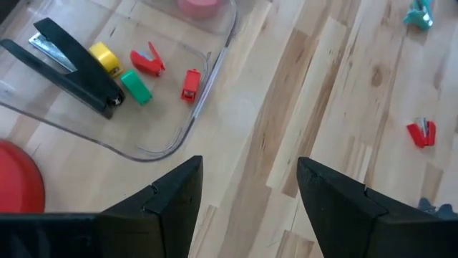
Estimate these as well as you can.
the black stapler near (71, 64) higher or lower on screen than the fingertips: Higher.
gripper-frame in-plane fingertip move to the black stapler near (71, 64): Left 18 cm / up 4 cm.
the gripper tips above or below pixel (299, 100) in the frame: Below.
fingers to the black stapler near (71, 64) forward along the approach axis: 16 cm.
